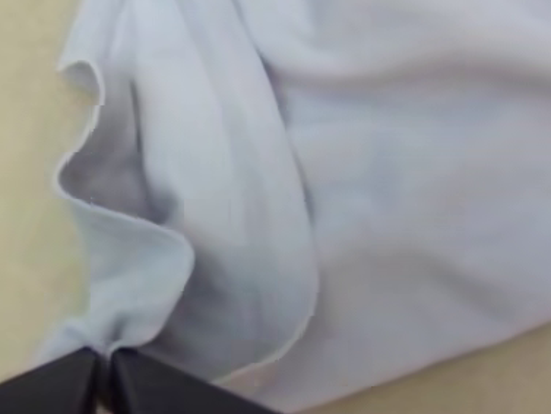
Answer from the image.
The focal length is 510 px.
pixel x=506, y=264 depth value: 6.2 in
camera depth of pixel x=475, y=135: 6.5 in
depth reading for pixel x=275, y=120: 6.3 in
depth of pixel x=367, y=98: 6.6 in
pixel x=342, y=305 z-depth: 6.2 in
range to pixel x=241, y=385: 5.9 in
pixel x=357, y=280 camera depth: 6.2 in
